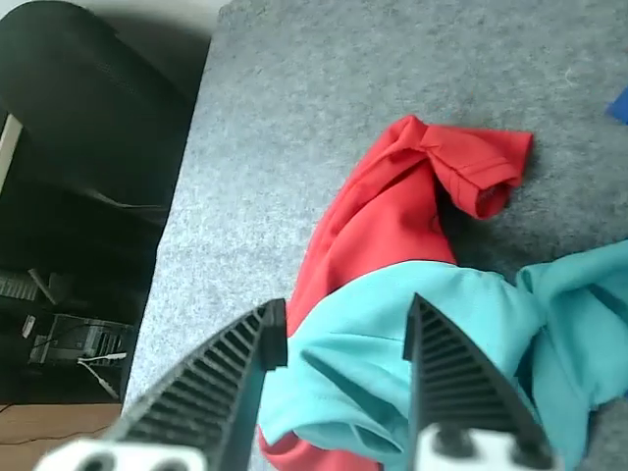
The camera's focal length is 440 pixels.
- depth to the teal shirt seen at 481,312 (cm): 20.2
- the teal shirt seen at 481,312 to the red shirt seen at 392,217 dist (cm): 7.2
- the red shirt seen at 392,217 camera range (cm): 24.9
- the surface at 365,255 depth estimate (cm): 24.4
